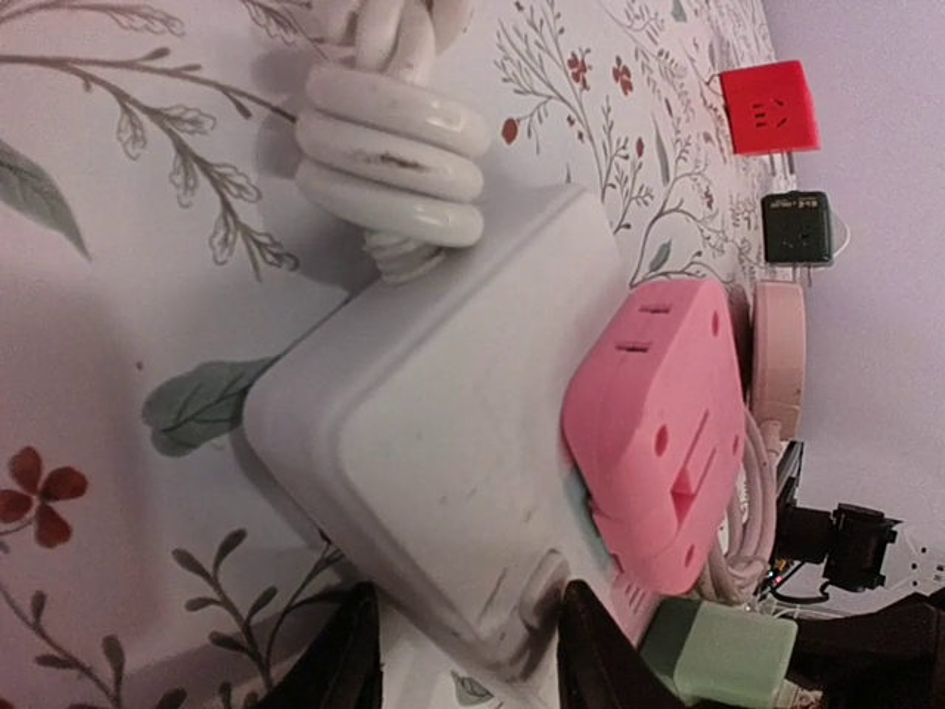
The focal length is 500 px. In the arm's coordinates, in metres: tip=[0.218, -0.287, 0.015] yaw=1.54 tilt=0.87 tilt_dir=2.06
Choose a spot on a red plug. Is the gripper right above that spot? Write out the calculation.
Red plug: pixel (770, 102)
Where the gripper would land: (469, 607)
Error right in the picture: about 0.263 m
Error up in the picture: about 0.206 m
Picture right, in the arm's axes = (cos(yaw), sin(yaw)) = (cos(1.54), sin(1.54)) = (0.031, 1.000)
Picture up, in the arm's axes = (-sin(yaw), cos(yaw)) = (-1.000, 0.031)
Move = error right * picture right + error up * picture up = 0.263 * (0.031, 1.000) + 0.206 * (-1.000, 0.031) = (-0.198, 0.269) m
Target = tip + move = (0.218, -0.287) + (-0.198, 0.269) = (0.020, -0.018) m
Length of the move = sqrt((-0.198)^2 + 0.269^2) = 0.334 m
Lined up (within 0.02 m)? 0.334 >= 0.02, so no
